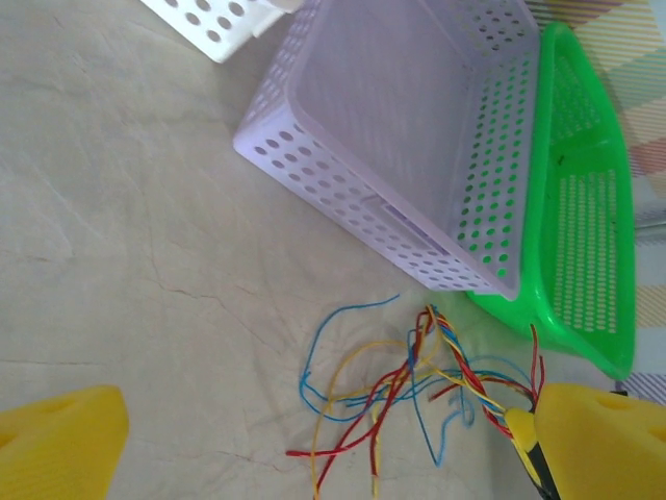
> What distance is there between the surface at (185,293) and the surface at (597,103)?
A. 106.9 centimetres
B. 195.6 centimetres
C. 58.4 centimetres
C.
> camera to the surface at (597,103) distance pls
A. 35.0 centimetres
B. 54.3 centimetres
B.
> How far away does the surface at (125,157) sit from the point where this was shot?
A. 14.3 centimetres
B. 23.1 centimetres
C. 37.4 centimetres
B.
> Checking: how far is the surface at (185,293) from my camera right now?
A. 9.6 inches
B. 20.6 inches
A.
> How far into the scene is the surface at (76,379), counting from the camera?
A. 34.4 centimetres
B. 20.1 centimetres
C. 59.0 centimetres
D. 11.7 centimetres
B.
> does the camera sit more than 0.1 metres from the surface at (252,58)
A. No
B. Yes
B.
